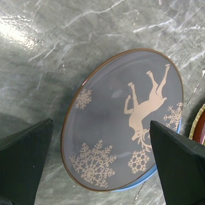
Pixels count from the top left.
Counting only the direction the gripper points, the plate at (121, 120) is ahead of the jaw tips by 0.053 m.
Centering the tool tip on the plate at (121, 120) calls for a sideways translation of 0.025 m to the right.
